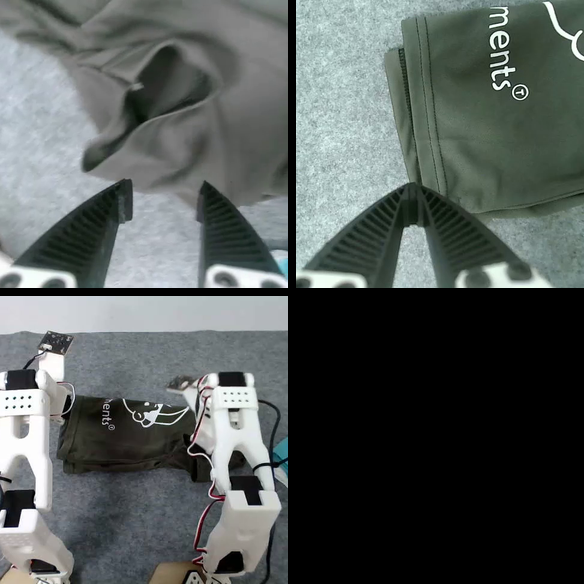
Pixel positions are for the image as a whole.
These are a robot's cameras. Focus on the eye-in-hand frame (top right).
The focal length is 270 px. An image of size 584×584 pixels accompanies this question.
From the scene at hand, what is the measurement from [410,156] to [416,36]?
0.295 ft

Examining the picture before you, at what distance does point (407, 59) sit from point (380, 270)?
15.5cm

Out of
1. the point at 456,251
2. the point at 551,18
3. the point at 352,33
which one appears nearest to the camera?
the point at 456,251

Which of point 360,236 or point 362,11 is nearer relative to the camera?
point 360,236

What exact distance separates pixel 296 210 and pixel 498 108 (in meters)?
0.19

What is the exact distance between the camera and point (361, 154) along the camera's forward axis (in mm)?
223

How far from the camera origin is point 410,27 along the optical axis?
196 millimetres

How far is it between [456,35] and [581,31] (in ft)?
0.29

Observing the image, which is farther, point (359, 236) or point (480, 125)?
point (480, 125)

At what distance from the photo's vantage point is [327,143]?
22.3cm

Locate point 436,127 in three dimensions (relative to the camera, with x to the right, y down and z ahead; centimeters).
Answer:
(-0.3, -1.3, 20.9)

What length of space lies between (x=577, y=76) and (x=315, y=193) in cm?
22.8

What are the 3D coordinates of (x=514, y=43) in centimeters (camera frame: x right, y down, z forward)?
(5.3, -7.1, 19.4)

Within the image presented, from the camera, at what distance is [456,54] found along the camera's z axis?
0.647 feet

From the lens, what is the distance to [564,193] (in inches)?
8.22

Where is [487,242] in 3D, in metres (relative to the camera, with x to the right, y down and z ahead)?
(0.016, 0.032, 0.089)

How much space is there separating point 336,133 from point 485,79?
12.7cm

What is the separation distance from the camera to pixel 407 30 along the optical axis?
0.643 feet

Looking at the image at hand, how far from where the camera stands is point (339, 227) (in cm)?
23.2

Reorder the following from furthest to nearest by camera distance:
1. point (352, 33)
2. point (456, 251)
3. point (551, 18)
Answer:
point (352, 33) > point (551, 18) > point (456, 251)

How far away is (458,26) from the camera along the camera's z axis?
0.19m

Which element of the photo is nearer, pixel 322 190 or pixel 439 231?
pixel 439 231

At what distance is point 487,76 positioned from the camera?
0.660ft
